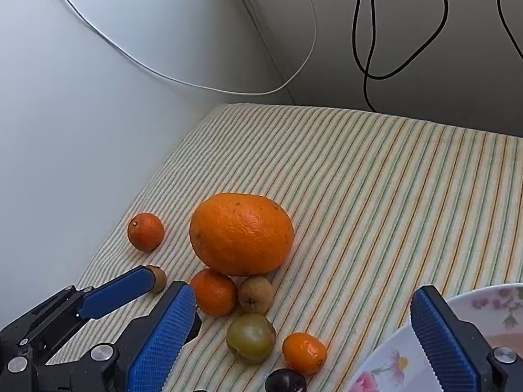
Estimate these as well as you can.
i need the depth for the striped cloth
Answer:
9.1 inches
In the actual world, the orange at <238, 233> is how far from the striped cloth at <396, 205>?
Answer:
4.5 inches
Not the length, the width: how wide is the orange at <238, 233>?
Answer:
2.8 inches
